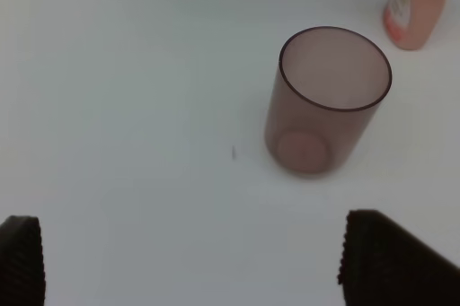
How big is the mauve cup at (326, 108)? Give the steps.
Actual size ≈ 10.3 cm
Endpoints: (314, 173), (343, 28)
Size in pixels = √((343 - 314)² + (173 - 28)²) = 148 px
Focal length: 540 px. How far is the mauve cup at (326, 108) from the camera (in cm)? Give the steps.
Distance = focal length · actual size / size in pixels = 540 · 10.3 / 148 = 37.6 cm
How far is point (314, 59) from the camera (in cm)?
37.1
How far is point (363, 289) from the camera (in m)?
0.111
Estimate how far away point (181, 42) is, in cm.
48.2
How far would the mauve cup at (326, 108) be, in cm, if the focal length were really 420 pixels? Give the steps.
Distance = focal length · actual size / size in pixels = 420 · 10.3 / 148 = 29.2 cm
